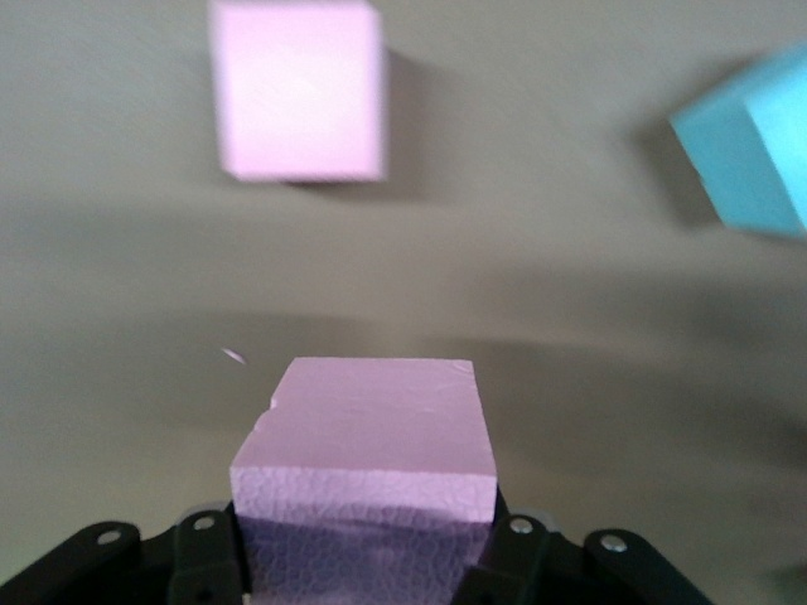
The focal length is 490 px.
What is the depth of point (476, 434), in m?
0.125
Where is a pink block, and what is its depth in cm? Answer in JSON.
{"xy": [298, 66], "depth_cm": 18.2}
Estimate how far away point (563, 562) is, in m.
0.107
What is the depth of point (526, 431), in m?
0.286
